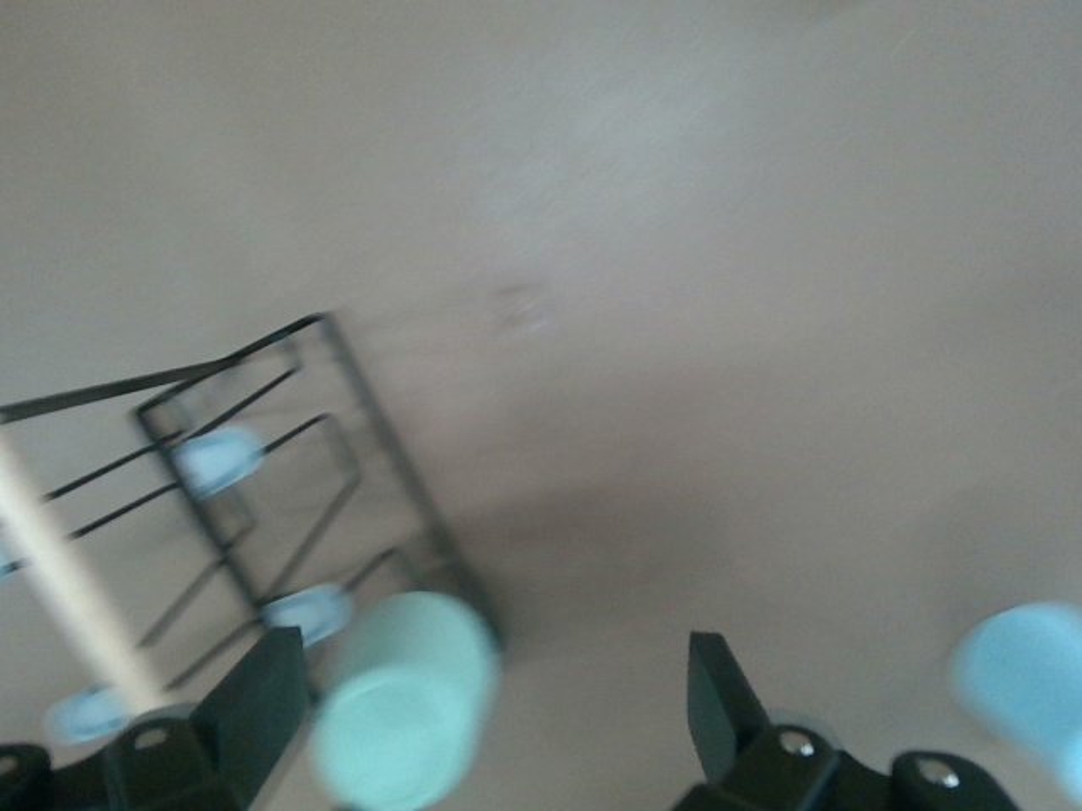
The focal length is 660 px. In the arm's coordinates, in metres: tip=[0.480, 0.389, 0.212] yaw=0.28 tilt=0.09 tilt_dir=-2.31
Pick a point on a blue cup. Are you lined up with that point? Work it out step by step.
Blue cup: pixel (399, 718)
Spot straight below the gripper: (553, 449)
Error right in the image ~ -0.050 m
Error up in the image ~ -0.070 m
Image right, in the arm's axes = (cos(yaw), sin(yaw)) = (cos(0.28), sin(0.28)) = (0.961, 0.276)
Image up, in the arm's axes = (-sin(yaw), cos(yaw)) = (-0.276, 0.961)
Move = error right * image right + error up * image up = -0.050 * (0.961, 0.276) + (-0.070) * (-0.276, 0.961) = (-0.029, -0.081) m
New position = tip + move = (0.480, 0.389) + (-0.029, -0.081) = (0.451, 0.308) m
Distance to move = sqrt((-0.029)**2 + (-0.081)**2) = 0.086 m
Lined up (within 0.02 m)? 0.086 >= 0.02, so no
